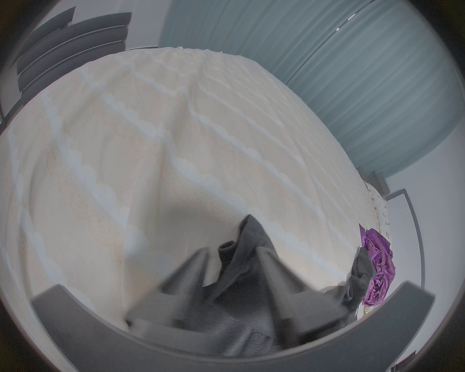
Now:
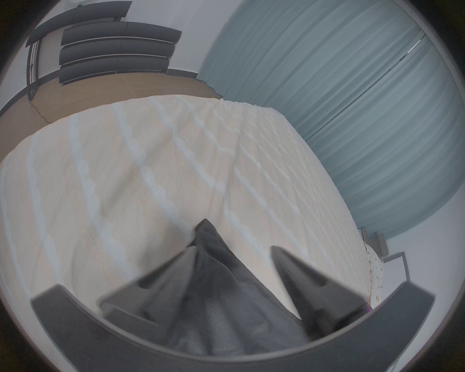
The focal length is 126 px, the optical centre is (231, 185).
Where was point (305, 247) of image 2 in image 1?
[301, 156]
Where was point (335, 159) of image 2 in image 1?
[322, 98]
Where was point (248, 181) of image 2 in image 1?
[218, 92]
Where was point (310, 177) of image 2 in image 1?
[294, 105]
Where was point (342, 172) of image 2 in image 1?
[331, 110]
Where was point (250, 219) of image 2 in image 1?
[224, 117]
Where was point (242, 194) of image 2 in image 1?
[211, 99]
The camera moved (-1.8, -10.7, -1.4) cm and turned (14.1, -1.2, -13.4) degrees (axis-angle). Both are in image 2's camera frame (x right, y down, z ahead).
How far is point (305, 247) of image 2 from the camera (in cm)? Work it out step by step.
In image 1: (301, 156)
Lens distortion: too large to triangulate
Depth ~ 24.3 cm
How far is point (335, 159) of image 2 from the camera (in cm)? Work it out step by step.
In image 1: (322, 98)
Lens distortion: too large to triangulate
Depth ~ 101.2 cm
